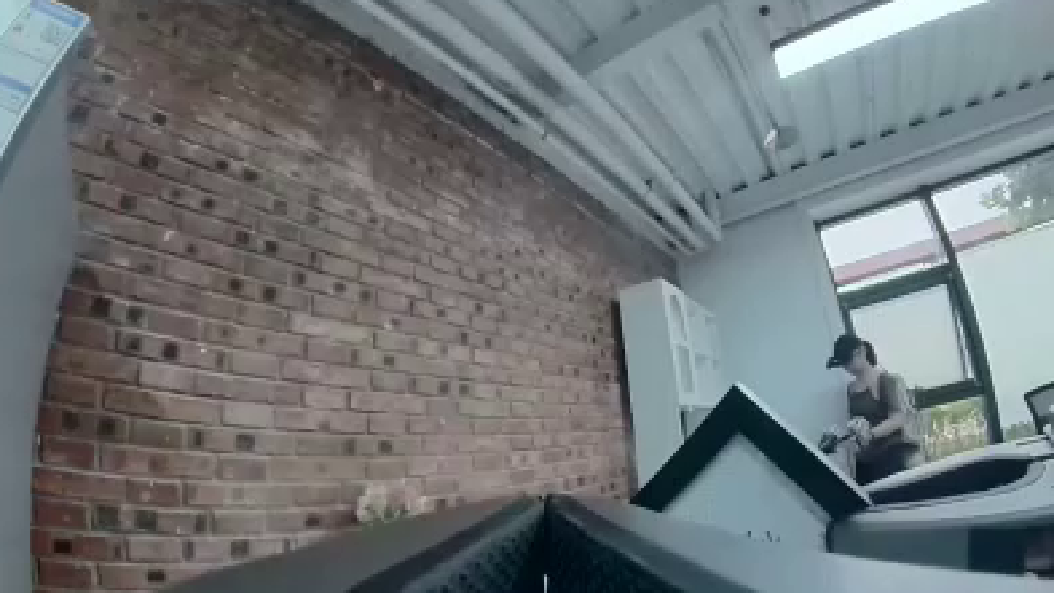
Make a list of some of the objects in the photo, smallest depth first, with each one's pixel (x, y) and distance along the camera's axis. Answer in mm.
1. white flower: [395, 500], 892 mm
2. white cabinet: [671, 344], 1987 mm

